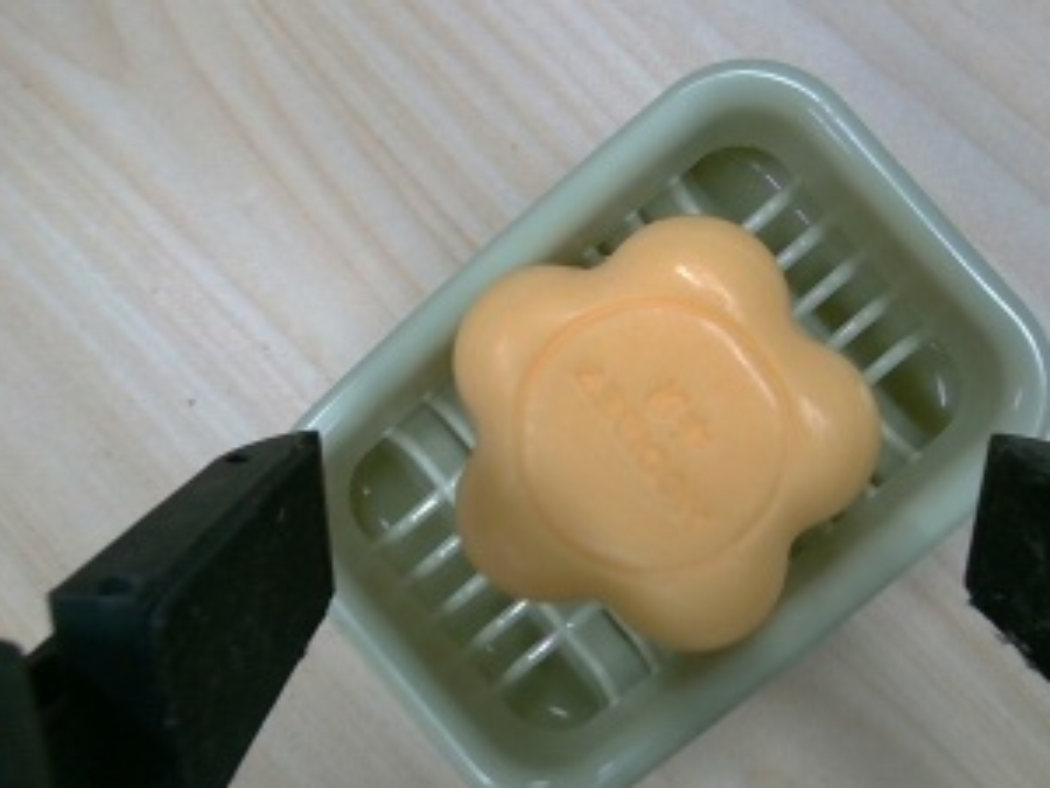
[request] how wide the soap dish is, in cm? Round it. Format: JSON
[reply] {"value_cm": 9}
[request] how wide the orange flower-shaped soap is, in cm? Round it. Format: JSON
[reply] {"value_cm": 6}
[request] Could you estimate how far the orange flower-shaped soap is from the camera, in cm? Round it. Format: JSON
[reply] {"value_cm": 11}
[request] How long is the soap dish, as best you can tell, in cm? Round it. Format: JSON
[reply] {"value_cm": 12}
